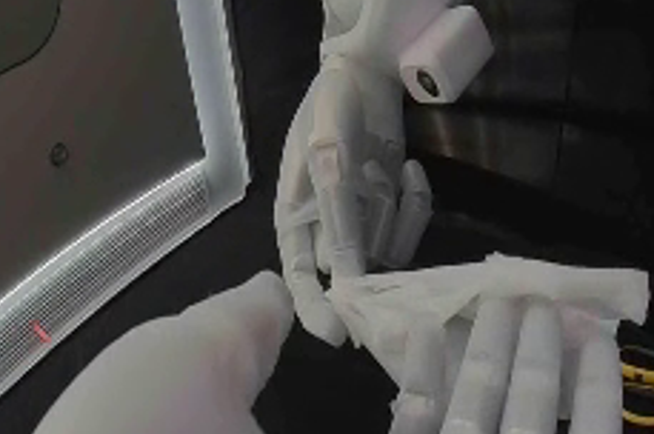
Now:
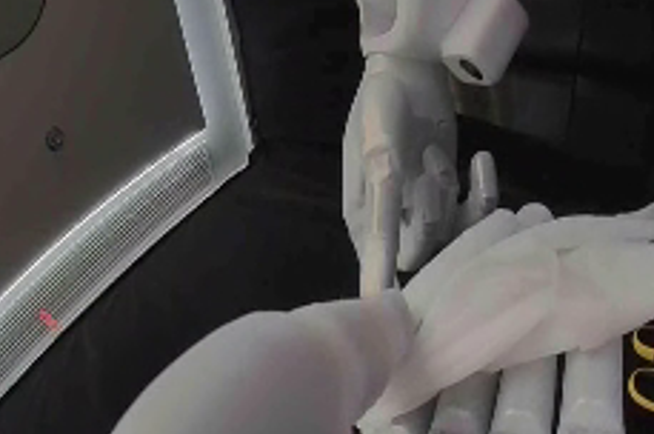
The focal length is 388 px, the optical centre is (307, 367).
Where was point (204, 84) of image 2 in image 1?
[205, 115]
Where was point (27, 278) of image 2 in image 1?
[22, 289]
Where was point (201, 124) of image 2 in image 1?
[200, 153]
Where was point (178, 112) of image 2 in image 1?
[179, 140]
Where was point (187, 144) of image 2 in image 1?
[186, 172]
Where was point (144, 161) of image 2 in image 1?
[143, 185]
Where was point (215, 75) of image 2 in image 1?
[217, 108]
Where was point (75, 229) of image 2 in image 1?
[73, 246]
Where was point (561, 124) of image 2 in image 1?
[547, 170]
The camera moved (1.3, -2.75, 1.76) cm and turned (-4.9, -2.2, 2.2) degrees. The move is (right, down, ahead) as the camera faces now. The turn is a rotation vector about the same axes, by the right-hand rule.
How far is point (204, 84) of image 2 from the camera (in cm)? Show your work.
Match in image 1: (205, 115)
Lens distortion: too large to triangulate
Depth by eye ≈ 128.4 cm
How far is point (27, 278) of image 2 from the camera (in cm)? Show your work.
Match in image 1: (22, 289)
Lens distortion: too large to triangulate
Depth by eye ≈ 102.7 cm
